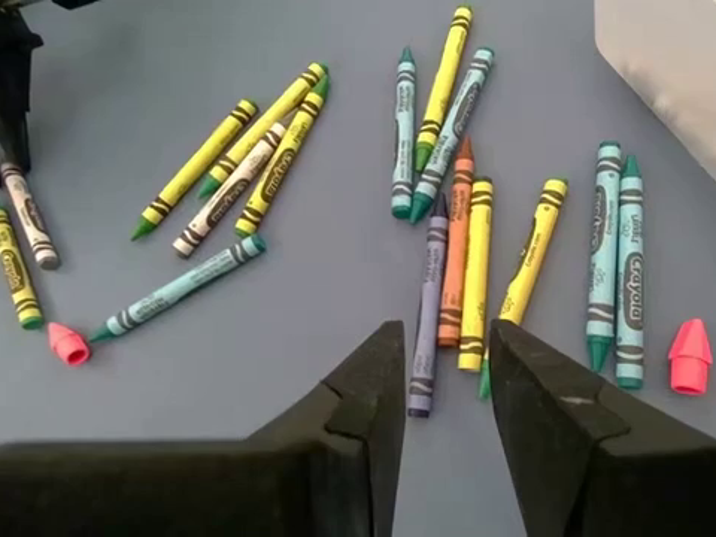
Operator: If you stretched a string from the blue counter at (x=149, y=388) straight to the surface at (x=102, y=36), how long would it be in centimetres? No need to be exact.
Robot: 23 centimetres
Operator: Tell me which of the surface at (x=345, y=231) and the surface at (x=102, y=36) is more distant from the lens.
Robot: the surface at (x=102, y=36)
Operator: The blue counter at (x=149, y=388) is how far from the camera in centimetres? No need to be exact.
Robot: 22 centimetres
Operator: How far into the scene is the surface at (x=111, y=44), counting from the camera in centimetres? No need to be exact.
Robot: 32 centimetres
Operator: What's the camera depth reading for the surface at (x=327, y=302) in centimetres? No need to be exact.
Robot: 21 centimetres
Operator: If I'm looking through this camera, how far away is the surface at (x=504, y=137) in centimetres? No need to be exact.
Robot: 21 centimetres
Operator: Length of the straight line joining the surface at (x=111, y=44) and the surface at (x=327, y=302) in centimetres? No need to be exact.
Robot: 23 centimetres
Operator: Which is further off, the surface at (x=343, y=114) or the surface at (x=258, y=358)?
Robot: the surface at (x=343, y=114)
